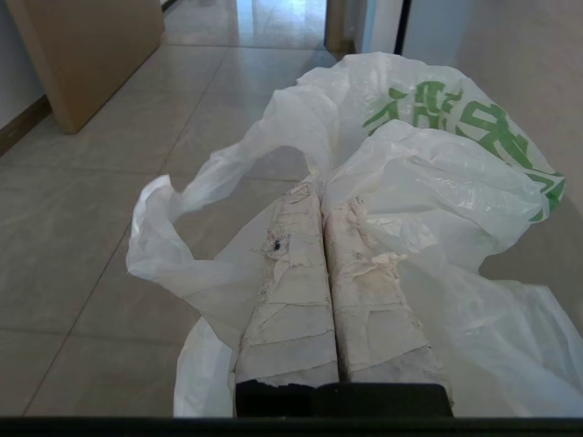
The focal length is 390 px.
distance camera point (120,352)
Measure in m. Approximately 0.83 m.
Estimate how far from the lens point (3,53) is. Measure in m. Approximately 1.38 m.
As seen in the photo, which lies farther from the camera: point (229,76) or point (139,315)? Point (229,76).
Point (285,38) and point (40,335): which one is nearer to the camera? Point (40,335).
